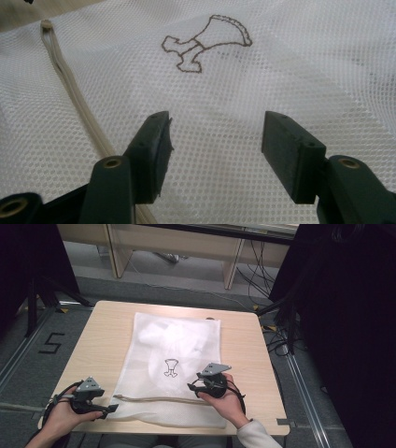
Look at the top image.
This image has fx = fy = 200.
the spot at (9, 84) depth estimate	19.9 cm
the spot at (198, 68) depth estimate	20.6 cm
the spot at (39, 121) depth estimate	17.5 cm
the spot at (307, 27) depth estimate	24.4 cm
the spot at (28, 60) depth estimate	22.0 cm
